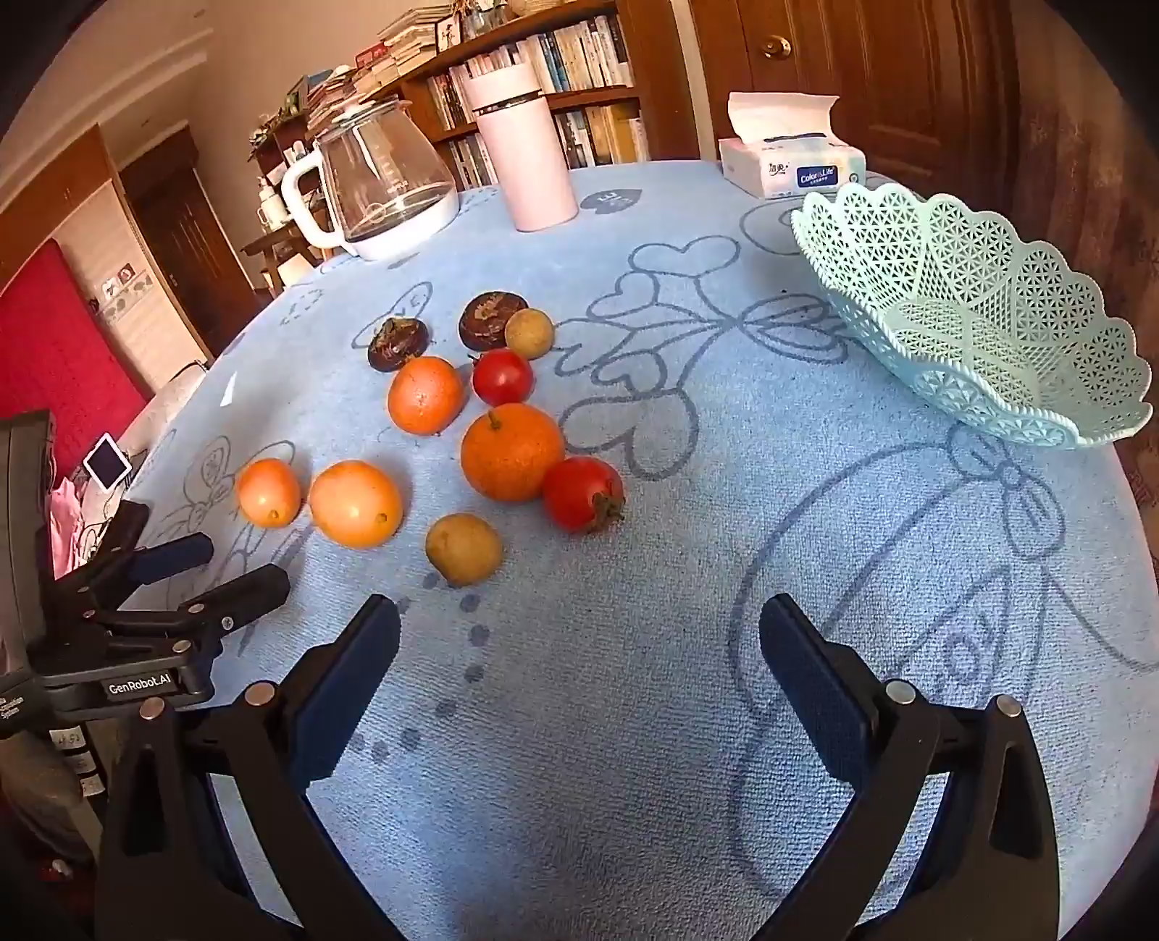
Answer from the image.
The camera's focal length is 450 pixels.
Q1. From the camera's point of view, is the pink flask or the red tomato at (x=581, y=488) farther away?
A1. The pink flask.

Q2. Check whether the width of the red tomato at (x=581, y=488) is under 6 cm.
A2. Yes.

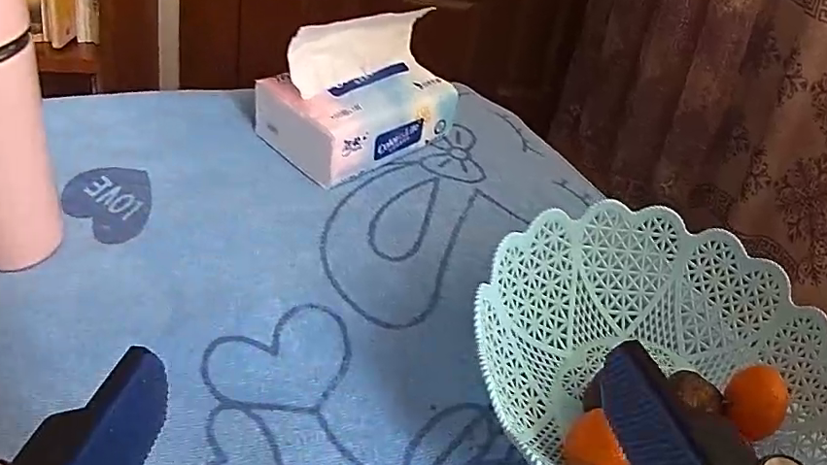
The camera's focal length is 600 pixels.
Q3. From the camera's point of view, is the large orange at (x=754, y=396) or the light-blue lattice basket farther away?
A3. The light-blue lattice basket.

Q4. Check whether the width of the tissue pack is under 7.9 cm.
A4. No.

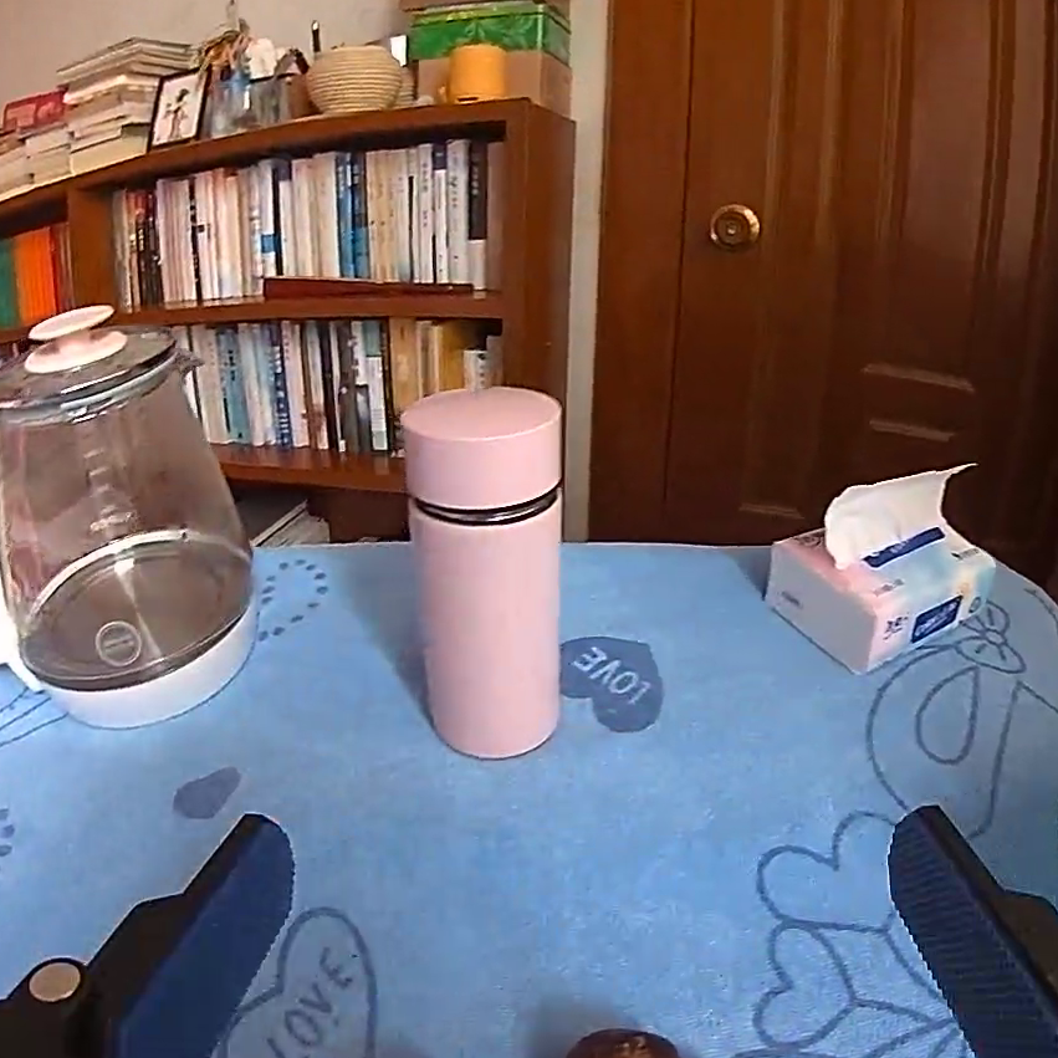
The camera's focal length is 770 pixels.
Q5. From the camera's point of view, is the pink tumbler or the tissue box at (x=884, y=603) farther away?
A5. The tissue box.

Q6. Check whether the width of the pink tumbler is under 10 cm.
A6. Yes.

